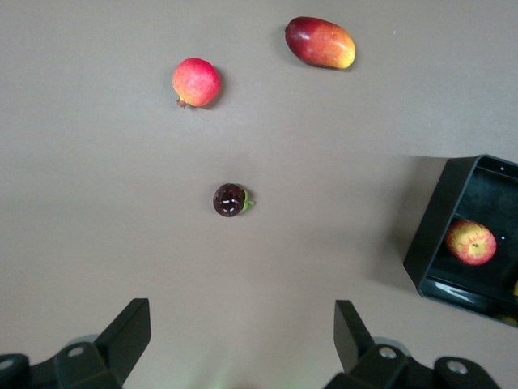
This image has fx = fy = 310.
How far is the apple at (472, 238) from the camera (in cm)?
51.7
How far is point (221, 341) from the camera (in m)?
0.672
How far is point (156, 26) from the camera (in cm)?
56.9
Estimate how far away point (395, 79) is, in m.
0.547
